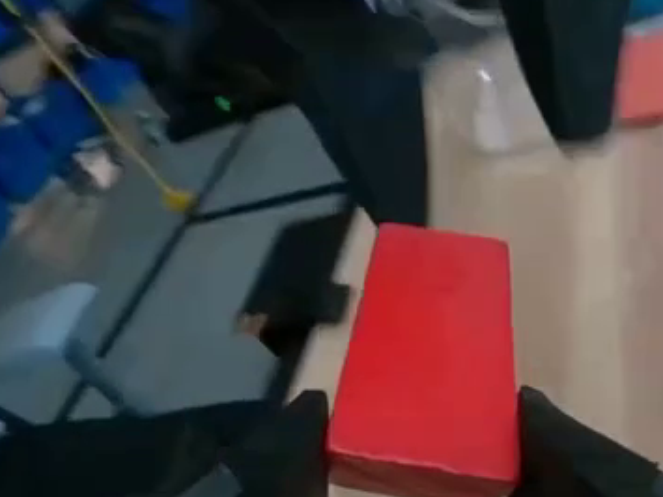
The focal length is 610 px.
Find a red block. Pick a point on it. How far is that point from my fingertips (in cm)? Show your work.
Where the fingertips would meet: pixel (426, 410), depth ~ 10.9 cm
Red block: pixel (424, 419), depth ~ 9.5 cm
Forward = object depth - fingertip depth = 9.5 - 10.9 = -1.4 cm
Right of the fingertips ~ -0.2 cm
Down from the fingertips ~ -0.1 cm
Total distance = sqrt(forward**2 + right**2 + down**2) = sqrt((-1.4)**2 + (-0.2)**2 + (-0.1)**2) = 1.4 cm
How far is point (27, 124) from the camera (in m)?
2.981
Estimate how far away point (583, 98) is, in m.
0.104
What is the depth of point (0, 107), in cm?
315.9
